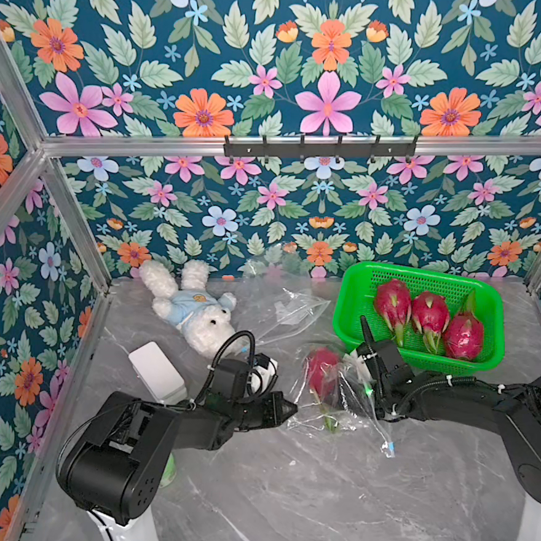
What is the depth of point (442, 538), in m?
0.818
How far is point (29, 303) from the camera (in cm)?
95.4
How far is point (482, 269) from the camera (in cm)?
123.1
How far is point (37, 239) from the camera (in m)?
0.979
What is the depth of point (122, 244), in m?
1.164
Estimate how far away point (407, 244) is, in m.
1.175
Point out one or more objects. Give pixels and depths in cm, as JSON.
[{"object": "black hook rail", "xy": [264, 149], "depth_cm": 92.7}, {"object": "white plush bear toy", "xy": [187, 302], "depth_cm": 105.4}]
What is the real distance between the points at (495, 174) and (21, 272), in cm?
104.8
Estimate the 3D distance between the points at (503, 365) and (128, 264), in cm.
96.5
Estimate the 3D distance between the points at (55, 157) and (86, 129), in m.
0.102
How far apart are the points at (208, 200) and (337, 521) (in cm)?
75.6
